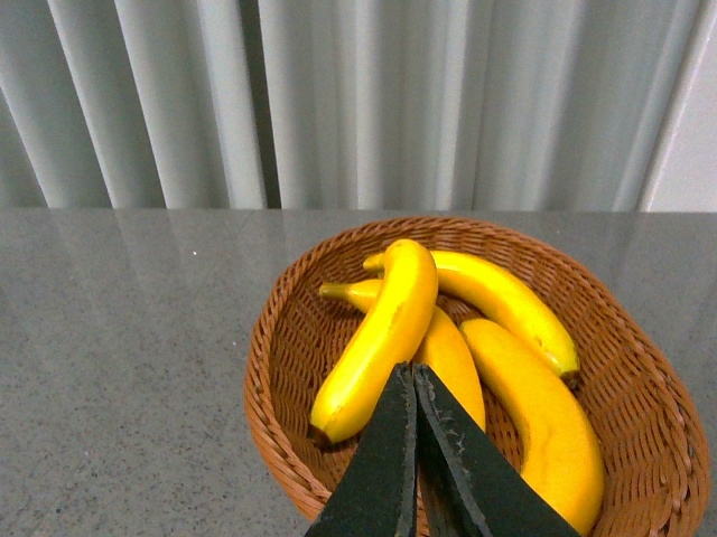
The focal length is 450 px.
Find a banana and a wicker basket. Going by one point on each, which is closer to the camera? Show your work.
Banana: pixel (561, 469), depth ≈ 22.2 cm
Wicker basket: pixel (635, 402), depth ≈ 26.6 cm
Depths: 22.2 < 26.6
Answer: banana
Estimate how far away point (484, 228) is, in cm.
42.7
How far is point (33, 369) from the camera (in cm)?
36.7
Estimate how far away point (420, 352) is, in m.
0.311
